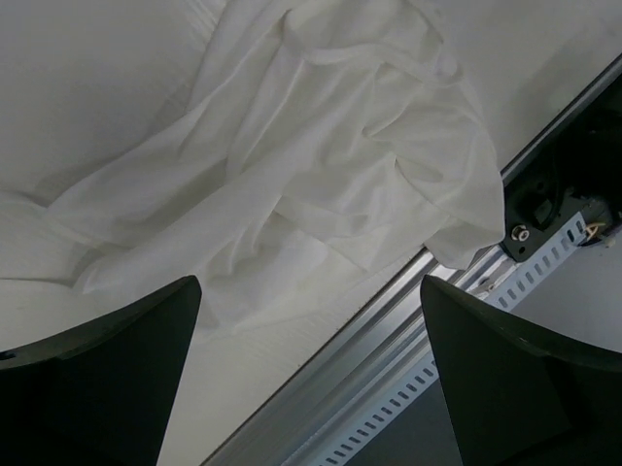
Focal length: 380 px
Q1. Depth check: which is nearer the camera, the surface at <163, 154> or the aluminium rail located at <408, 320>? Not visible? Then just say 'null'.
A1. When the surface at <163, 154> and the aluminium rail located at <408, 320> are compared by distance to the camera, the closer is the surface at <163, 154>.

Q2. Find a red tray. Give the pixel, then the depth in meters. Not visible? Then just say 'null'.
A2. null

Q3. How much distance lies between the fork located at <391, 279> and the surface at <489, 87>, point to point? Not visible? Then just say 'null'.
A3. null

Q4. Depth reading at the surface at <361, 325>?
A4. The range from the camera to the surface at <361, 325> is 0.316 meters.

